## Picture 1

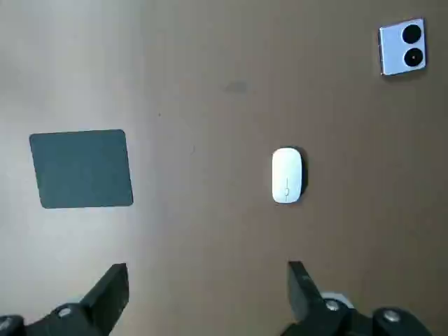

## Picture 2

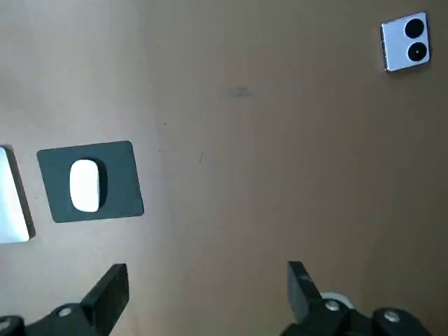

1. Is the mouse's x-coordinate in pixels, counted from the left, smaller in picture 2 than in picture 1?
yes
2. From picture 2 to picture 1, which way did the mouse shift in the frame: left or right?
right
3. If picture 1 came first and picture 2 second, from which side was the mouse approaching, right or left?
right
